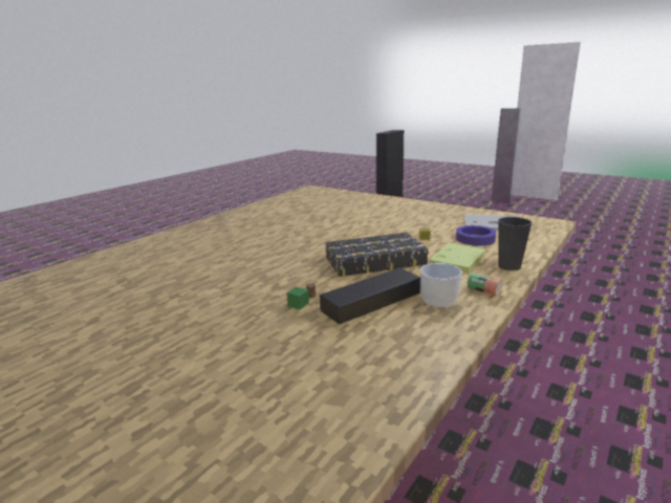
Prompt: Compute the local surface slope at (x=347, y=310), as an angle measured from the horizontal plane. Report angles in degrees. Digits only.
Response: 89

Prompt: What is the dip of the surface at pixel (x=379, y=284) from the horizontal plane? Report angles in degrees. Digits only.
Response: 0

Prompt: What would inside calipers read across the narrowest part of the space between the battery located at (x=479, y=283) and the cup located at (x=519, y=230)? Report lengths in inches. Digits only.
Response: 4.4

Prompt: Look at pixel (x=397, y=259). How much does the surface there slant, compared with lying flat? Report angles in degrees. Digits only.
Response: 90

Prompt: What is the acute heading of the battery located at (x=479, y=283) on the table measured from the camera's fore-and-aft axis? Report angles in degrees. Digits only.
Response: 47

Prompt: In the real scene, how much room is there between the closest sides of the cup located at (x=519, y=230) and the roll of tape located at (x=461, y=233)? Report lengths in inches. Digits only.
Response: 4.4

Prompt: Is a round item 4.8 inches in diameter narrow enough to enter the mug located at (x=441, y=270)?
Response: No.

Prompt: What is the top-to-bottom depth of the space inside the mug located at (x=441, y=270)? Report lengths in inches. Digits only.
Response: 2.3

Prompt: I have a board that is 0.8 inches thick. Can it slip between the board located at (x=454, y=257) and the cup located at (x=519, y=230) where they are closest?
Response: Yes.

